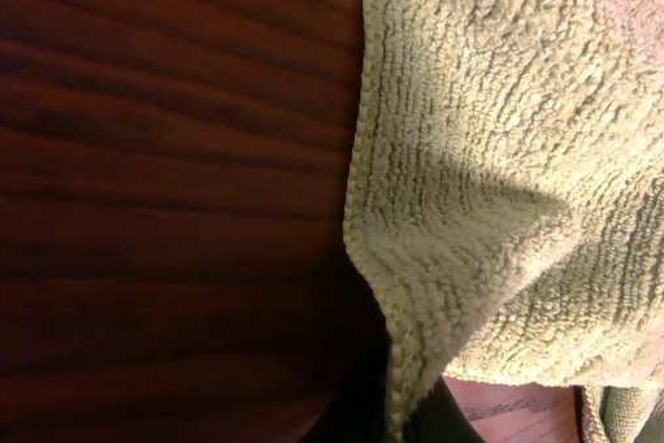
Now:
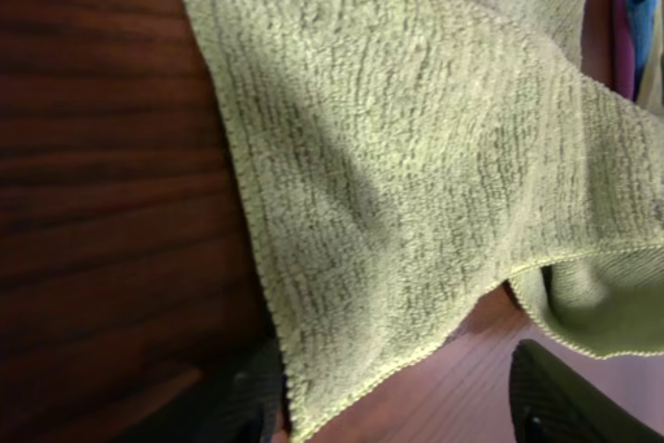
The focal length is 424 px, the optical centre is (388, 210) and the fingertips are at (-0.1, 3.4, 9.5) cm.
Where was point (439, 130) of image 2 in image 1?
[575, 171]
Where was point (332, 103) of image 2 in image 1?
[471, 111]
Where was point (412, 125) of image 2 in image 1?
[550, 161]
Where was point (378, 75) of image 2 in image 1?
[532, 97]
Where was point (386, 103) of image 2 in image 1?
[530, 129]
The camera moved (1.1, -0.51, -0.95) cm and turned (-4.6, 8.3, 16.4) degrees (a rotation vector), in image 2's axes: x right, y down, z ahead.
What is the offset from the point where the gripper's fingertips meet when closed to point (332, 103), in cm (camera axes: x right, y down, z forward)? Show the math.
In image 1: (471, 111)
Lens distortion: small
With the camera's turn undone = (471, 111) rotated by (4.6, -8.3, -16.4) degrees = (374, 65)
Shift in x = 374 − 332 = 42 px
Pixels from centre = 374 − 388 = -14 px
Depth = (focal length × move right − pixels from centre × move ahead) ÷ shift = (424 × 1.1 − (-14) × (-0.95)) ÷ 42 = (466.4 − 13.3) ÷ 42 = 453.1 ÷ 42 = 10.8 cm
Right of the camera = (x − centre x) × depth ÷ focal length = (332 − 388) × 10.8 ÷ 424 = -1.4 cm
Down from the camera = (y − centre y) × depth ÷ focal length = (103 − 210) × 10.8 ÷ 424 = -2.7 cm
From the fingertips = (right, down, depth) − fingertips = (-1.4, -2.7, 10.8) − (-0.1, 3.4, 9.5) = (-1.3, -6.1, 1.3) cm
Is that point where the fingertips would close? no
